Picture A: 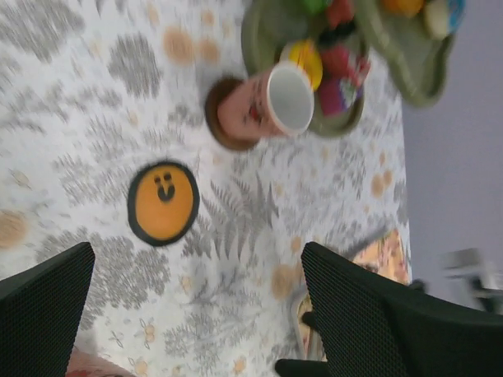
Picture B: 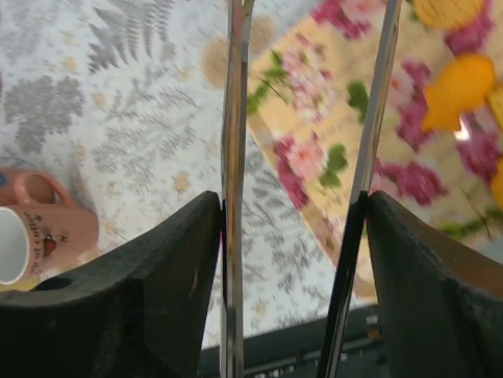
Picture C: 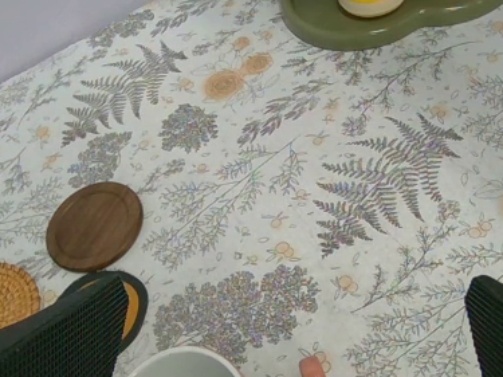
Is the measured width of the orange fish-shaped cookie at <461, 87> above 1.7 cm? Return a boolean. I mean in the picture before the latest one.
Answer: True
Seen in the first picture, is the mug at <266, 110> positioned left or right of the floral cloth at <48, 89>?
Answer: right
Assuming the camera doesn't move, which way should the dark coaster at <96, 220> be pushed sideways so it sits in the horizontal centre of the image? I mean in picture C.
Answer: right
